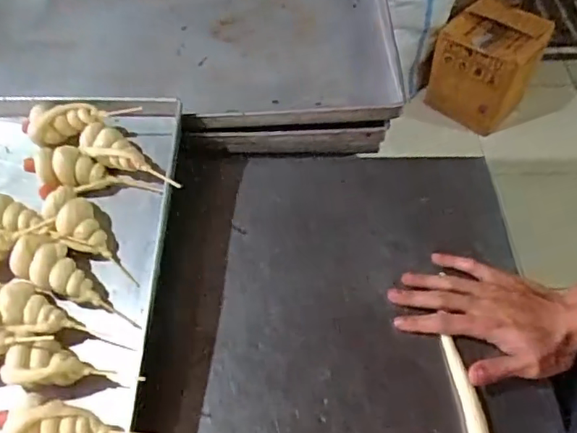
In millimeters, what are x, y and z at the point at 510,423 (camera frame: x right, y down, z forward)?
(203, 190, 528)

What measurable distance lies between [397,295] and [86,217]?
337 mm

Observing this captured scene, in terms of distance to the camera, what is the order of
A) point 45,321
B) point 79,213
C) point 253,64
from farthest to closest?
point 253,64
point 79,213
point 45,321

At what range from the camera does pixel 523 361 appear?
0.53 m

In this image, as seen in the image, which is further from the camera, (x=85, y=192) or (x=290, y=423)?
(x=85, y=192)

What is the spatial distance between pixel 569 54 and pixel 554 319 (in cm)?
197.2

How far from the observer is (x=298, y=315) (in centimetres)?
59.3

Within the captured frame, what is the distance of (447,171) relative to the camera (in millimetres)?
694

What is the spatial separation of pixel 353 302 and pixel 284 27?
437 mm

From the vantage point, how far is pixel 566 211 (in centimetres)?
204.7

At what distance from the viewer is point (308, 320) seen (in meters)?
0.59

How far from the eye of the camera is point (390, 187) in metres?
0.68

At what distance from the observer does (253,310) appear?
59.0cm

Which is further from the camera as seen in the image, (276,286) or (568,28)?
(568,28)

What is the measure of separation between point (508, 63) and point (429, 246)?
1.36m

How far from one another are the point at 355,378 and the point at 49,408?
0.930ft

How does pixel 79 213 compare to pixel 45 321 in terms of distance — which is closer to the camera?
pixel 45 321

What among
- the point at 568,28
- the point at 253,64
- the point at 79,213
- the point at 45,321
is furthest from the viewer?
the point at 568,28

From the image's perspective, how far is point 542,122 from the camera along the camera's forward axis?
2.03 m

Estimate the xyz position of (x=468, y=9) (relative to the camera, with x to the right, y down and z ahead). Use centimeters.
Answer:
(61.3, -71.0, 189.7)

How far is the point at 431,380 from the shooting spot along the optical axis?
0.55 metres

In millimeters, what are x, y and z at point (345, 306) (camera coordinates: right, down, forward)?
(61, 97, 604)

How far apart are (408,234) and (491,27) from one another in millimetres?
1467
